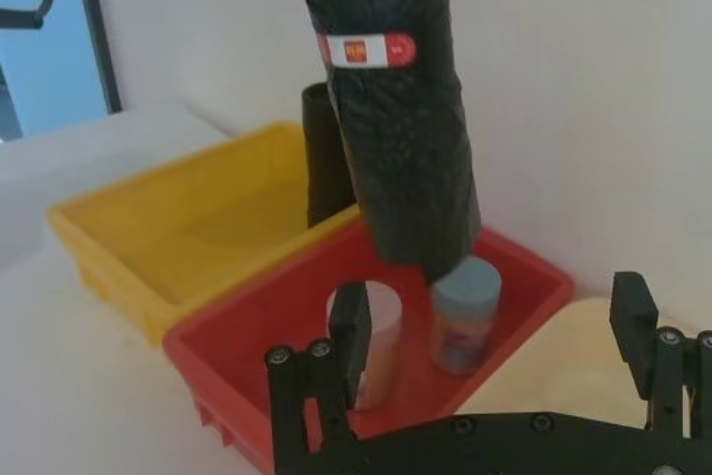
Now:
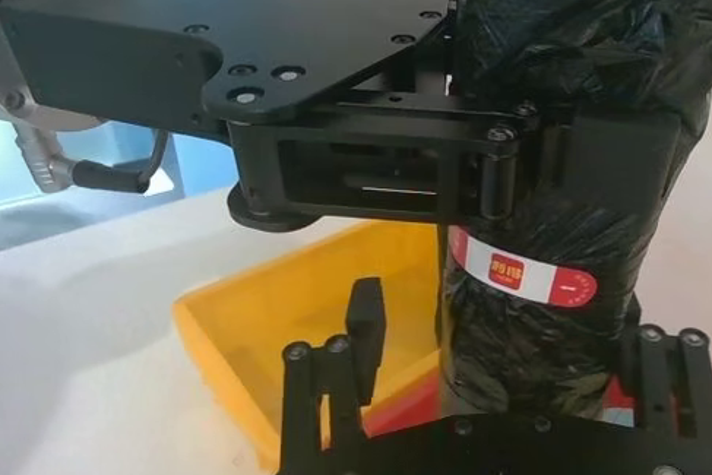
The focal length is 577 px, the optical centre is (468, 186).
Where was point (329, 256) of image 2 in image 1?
[203, 168]
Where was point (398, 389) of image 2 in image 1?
[280, 258]
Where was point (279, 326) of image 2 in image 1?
[160, 233]
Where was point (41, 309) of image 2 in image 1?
out of view
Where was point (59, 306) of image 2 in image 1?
out of view
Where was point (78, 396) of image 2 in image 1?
out of view
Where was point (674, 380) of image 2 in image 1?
on the gripper
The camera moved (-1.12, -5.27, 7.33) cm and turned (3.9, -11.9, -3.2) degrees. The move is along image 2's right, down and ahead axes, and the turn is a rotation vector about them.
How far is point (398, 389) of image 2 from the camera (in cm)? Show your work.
Match in image 1: (280, 258)
Lens distortion: small
Corrected for the turn = (280, 258) rotated by (-3.9, 11.9, 3.2) degrees = (400, 287)
Parallax in y = 287 - 389 = -102 px
Pixels from centre = 287 - 186 = 101 px
Depth = (focal length · move down - pixels from centre · move ahead) / parallax = (577 · (-5.27) - 101 · 7.33) / (-102) = (-3040.79 - 740.33) / (-102) = -3781.12 / (-102) = 37.1 cm
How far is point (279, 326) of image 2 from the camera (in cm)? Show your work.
Match in image 1: (160, 233)
Lens distortion: small
Corrected for the turn = (160, 233) rotated by (-3.9, 11.9, 3.2) degrees = (296, 255)
Parallax in y = 255 - 326 = -71 px
Pixels from centre = 255 - 186 = 69 px
Depth = (focal length · move down - pixels from centre · move ahead) / parallax = (577 · (-5.27) - 69 · 7.33) / (-71) = (-3040.79 - 505.77) / (-71) = -3546.56 / (-71) = 50.0 cm
